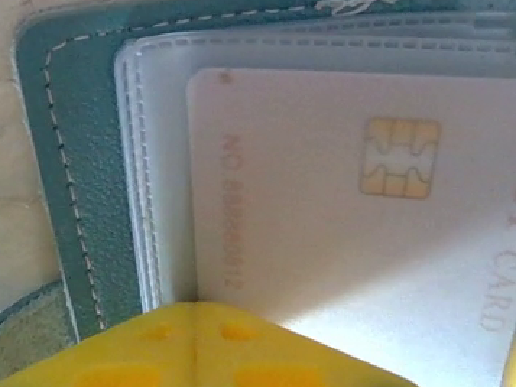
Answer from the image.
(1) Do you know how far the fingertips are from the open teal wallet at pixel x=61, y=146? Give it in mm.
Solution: 40mm.
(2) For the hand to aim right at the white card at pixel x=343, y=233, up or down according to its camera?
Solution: Up.
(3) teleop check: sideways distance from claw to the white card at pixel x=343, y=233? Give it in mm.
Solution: Right 21mm.
